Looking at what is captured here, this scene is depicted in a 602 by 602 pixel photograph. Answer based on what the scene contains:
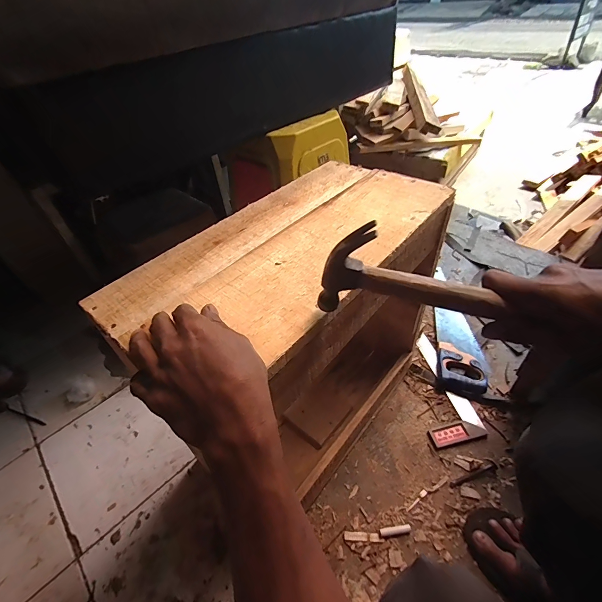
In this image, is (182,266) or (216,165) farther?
(216,165)

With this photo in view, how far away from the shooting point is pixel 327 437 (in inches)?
27.44

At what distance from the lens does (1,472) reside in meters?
0.69

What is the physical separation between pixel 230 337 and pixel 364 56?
0.98 m

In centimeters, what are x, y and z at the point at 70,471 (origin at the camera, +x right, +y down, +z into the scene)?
(-49.2, 36.6, 70.0)

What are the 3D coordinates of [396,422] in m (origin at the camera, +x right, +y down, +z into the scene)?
(0.218, 0.276, 0.743)

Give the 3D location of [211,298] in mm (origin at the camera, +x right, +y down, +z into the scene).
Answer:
(-101, -3, 371)

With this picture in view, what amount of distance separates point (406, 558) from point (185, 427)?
21.54 inches

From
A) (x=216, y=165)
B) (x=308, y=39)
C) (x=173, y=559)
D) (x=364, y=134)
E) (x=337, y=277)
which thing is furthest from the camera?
(x=364, y=134)

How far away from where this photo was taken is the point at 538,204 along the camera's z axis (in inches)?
59.80

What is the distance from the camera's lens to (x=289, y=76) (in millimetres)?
779

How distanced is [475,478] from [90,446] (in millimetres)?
823

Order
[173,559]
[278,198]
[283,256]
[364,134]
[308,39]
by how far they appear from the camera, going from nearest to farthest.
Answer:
[283,256] → [278,198] → [173,559] → [308,39] → [364,134]

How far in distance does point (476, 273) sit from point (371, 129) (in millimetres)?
826

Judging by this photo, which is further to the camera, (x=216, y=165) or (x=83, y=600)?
(x=216, y=165)

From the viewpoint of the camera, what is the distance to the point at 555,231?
1224 mm

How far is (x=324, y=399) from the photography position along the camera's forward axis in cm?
75.2

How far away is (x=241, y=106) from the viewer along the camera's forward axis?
0.81m

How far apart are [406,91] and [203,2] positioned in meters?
1.31

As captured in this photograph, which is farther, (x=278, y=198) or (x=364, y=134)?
(x=364, y=134)

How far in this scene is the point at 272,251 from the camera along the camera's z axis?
1.401 feet

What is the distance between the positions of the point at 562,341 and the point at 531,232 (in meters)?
1.23

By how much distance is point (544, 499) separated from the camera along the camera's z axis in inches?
12.62
